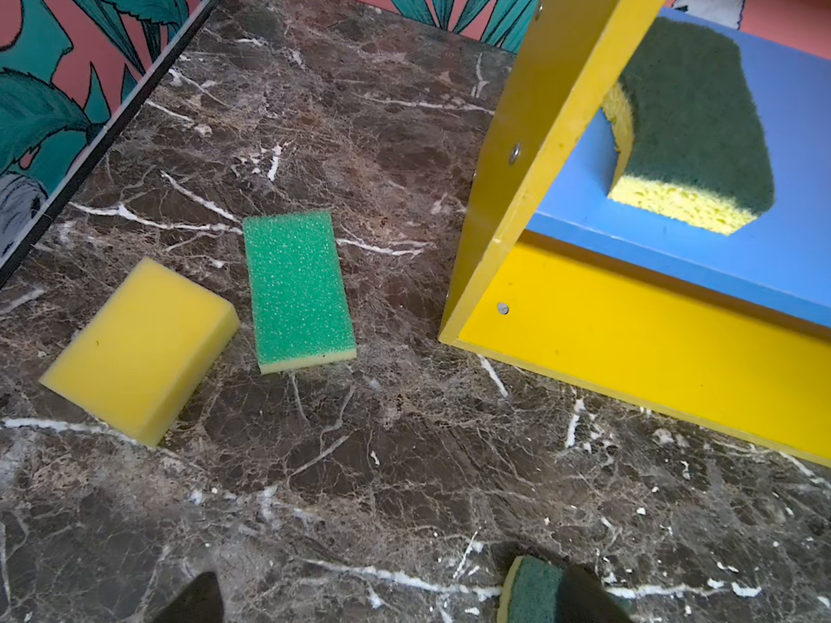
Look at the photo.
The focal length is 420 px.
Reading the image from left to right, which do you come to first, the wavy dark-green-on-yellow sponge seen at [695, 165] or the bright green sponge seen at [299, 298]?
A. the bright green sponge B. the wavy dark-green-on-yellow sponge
A. the bright green sponge
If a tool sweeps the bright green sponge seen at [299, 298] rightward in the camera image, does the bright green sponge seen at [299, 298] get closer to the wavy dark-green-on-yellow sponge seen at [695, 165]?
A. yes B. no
A. yes
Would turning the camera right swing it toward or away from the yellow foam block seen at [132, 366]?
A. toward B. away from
B. away from
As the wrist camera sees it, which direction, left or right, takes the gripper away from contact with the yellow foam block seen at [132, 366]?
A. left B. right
B. right
